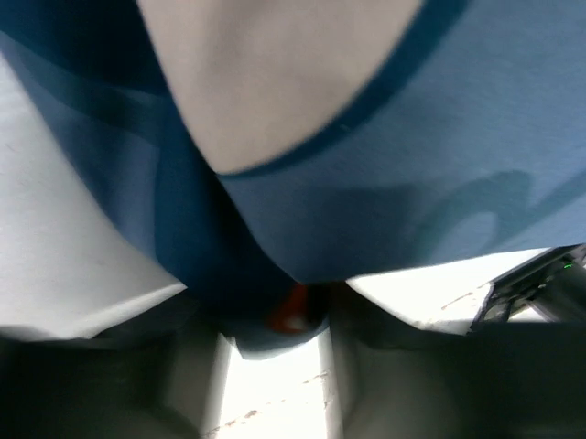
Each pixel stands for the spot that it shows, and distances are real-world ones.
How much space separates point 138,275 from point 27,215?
0.04m

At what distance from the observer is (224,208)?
0.323ft

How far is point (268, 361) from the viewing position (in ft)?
0.71

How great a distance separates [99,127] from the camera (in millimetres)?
88

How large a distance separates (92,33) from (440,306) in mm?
306

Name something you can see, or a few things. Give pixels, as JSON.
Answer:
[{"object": "cloth", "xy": [411, 184]}]

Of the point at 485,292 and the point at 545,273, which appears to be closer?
the point at 485,292

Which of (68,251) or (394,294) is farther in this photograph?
(394,294)

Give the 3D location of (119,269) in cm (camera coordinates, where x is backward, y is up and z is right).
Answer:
(-12.3, -1.5, -5.9)

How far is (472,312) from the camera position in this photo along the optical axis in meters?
0.35

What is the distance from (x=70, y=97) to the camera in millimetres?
82

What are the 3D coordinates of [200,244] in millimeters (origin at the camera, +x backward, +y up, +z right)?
(-103, -6, -26)

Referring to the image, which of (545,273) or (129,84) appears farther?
(545,273)

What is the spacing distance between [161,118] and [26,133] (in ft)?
0.11

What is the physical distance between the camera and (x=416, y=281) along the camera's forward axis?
9.83 inches

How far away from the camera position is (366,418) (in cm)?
6.3

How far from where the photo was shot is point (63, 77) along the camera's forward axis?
0.261ft
